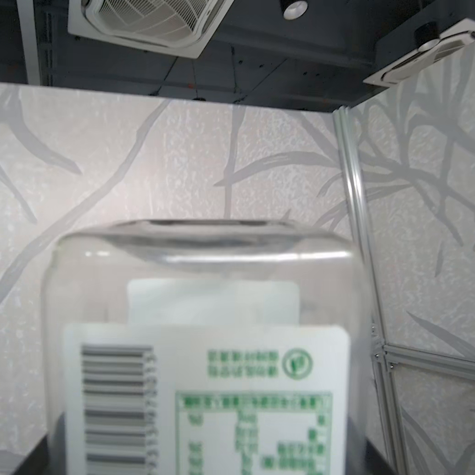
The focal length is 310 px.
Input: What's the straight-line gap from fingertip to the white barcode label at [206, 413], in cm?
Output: 4.1
